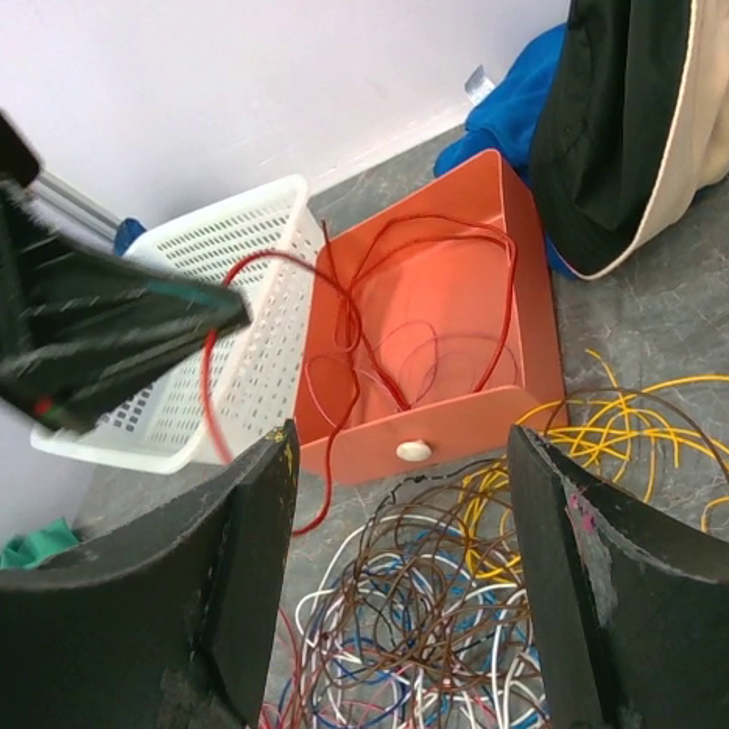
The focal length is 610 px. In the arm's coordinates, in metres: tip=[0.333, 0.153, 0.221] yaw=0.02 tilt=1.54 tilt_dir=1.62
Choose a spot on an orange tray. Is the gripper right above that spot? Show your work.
Orange tray: pixel (433, 301)
Where the gripper would land: (678, 617)
Error right in the picture ~ -0.121 m
Error up in the picture ~ 0.258 m
Picture right, in the arm's axes = (cos(yaw), sin(yaw)) = (cos(0.02), sin(0.02)) = (1.000, 0.020)
Picture up, in the arm's axes = (-sin(yaw), cos(yaw)) = (-0.020, 1.000)
Move = error right * picture right + error up * picture up = -0.121 * (1.000, 0.020) + 0.258 * (-0.020, 1.000) = (-0.126, 0.256) m
Target = tip + move = (0.333, 0.153) + (-0.126, 0.256) = (0.207, 0.409) m
Length of the move = sqrt((-0.126)**2 + 0.256**2) = 0.285 m
Lined up (within 0.02 m)? 0.285 >= 0.02, so no
